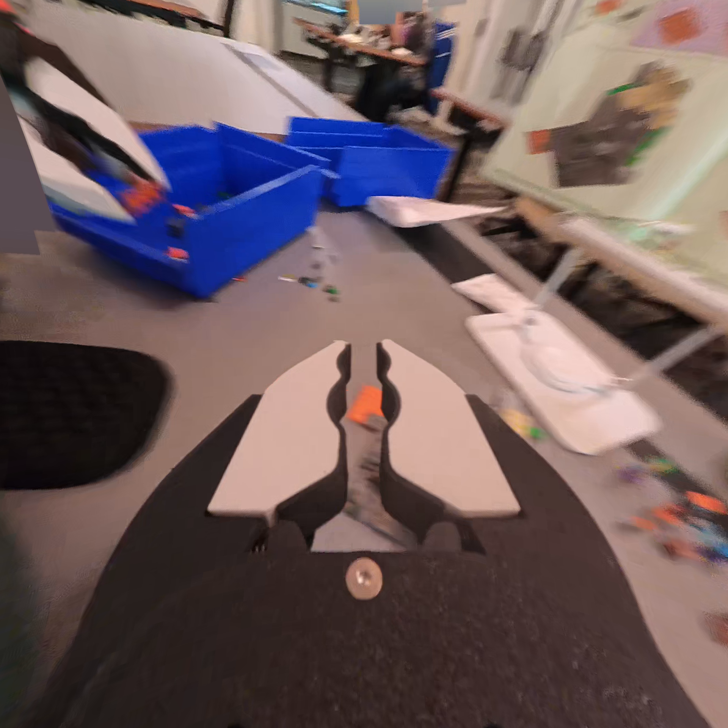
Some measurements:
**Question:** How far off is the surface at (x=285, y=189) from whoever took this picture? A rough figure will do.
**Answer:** 41 cm or so.

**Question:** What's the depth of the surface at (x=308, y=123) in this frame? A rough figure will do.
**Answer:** Roughly 64 cm.

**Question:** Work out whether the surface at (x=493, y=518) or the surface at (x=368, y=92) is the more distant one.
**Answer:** The surface at (x=368, y=92).

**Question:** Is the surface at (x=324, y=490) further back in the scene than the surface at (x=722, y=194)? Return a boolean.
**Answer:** false

